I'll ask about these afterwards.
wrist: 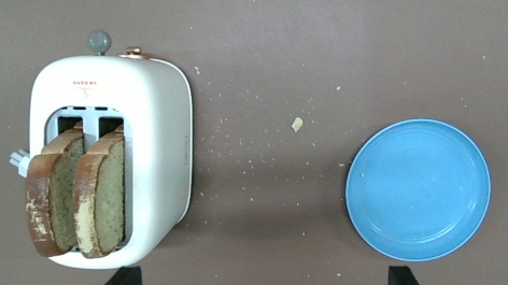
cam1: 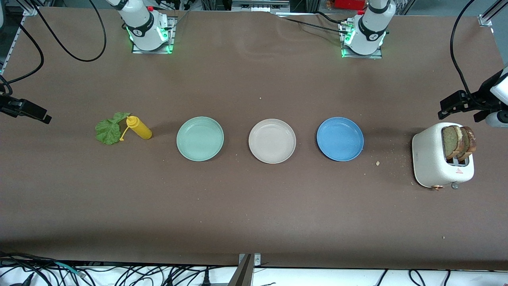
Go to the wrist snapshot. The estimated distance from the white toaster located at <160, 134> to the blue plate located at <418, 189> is 0.36m.
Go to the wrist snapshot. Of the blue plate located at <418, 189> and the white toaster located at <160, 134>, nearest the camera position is the white toaster.
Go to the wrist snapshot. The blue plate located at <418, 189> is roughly 0.20m across.
